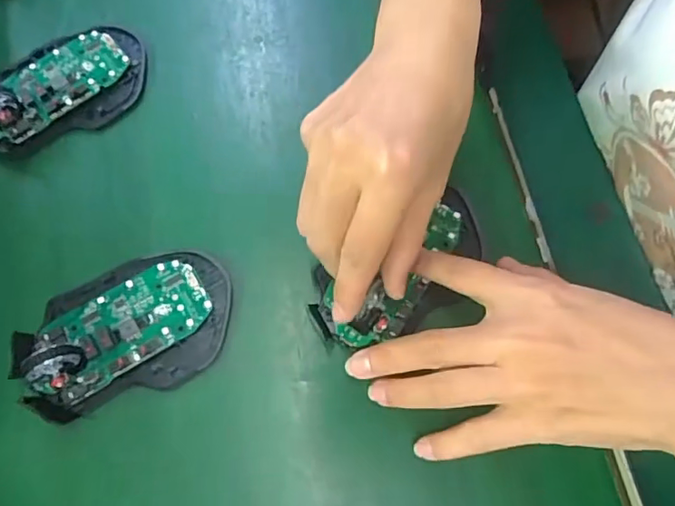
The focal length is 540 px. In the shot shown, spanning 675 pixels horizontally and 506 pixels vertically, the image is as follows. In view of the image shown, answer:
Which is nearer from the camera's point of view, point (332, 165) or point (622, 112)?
point (332, 165)

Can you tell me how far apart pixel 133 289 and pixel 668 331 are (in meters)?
0.261

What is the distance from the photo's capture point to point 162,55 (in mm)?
358

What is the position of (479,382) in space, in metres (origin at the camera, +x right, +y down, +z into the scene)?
(0.063, 0.057, 0.239)

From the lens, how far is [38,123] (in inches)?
12.98

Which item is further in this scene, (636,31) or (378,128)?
(636,31)

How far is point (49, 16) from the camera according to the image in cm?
37.8

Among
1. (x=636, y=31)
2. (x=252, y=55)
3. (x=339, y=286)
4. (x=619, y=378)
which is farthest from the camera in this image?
(x=252, y=55)

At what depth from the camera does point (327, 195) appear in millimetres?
226

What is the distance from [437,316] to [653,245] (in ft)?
0.414

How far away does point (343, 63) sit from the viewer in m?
0.365

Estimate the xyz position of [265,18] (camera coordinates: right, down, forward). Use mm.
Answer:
(-50, -162, 370)

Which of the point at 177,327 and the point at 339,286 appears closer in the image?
the point at 339,286

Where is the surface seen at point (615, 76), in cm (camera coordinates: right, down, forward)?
(14.8, -9.4, 28.8)

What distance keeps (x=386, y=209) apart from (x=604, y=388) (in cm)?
11.4

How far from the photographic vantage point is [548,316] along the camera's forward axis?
230mm

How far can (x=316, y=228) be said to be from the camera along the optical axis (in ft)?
0.783

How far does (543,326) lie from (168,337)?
0.189 meters

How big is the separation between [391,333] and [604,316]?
10.4 centimetres

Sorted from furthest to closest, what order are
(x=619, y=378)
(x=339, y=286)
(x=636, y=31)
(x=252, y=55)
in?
(x=252, y=55) > (x=636, y=31) > (x=339, y=286) > (x=619, y=378)

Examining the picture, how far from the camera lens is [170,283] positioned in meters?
0.299

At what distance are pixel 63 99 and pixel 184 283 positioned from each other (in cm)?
14.9

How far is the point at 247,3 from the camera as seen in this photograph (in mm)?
375
